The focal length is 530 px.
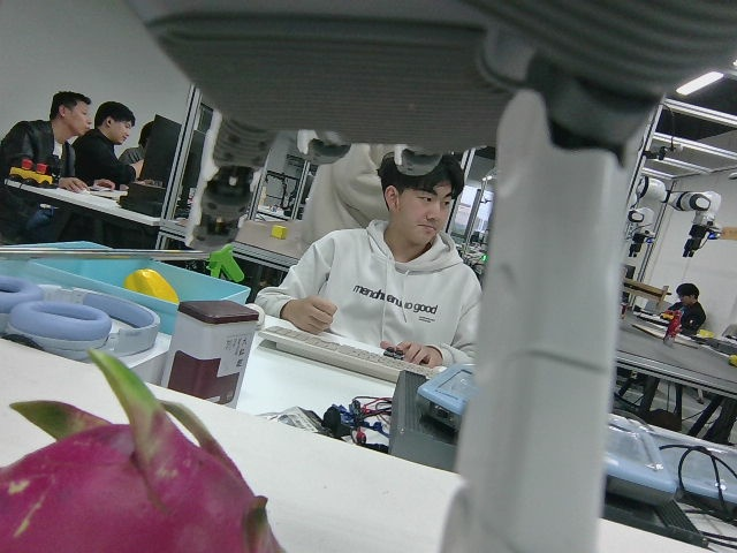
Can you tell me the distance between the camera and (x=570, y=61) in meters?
0.069

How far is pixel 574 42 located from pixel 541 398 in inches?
1.78

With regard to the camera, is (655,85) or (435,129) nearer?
(655,85)

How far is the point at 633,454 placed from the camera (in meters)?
0.674

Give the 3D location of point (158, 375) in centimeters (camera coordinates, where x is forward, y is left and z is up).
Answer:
(64.3, 25.6, -12.2)

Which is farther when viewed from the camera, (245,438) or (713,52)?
(245,438)

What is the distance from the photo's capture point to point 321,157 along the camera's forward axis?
180 millimetres

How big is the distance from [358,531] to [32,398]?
0.919 feet

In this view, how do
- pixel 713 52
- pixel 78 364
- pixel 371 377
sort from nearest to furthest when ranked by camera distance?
pixel 713 52 < pixel 78 364 < pixel 371 377

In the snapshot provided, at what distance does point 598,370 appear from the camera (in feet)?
0.225

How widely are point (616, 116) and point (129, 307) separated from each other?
729 mm

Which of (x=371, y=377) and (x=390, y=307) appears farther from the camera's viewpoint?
(x=390, y=307)

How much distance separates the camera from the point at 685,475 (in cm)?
78.6

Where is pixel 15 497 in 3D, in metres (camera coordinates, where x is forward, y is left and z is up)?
(0.184, 0.123, -0.077)

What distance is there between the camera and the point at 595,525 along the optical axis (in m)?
0.068

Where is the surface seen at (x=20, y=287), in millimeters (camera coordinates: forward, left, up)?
(600, 395, -15)

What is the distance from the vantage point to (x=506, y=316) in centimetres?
7.3

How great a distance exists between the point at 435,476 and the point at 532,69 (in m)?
0.455

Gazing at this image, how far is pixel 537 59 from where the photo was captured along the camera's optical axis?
0.073 m

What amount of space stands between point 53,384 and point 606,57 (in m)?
0.507

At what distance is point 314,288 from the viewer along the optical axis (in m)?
1.452

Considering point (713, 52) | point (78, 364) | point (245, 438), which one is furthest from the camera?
point (78, 364)

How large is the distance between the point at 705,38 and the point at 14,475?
0.237 m
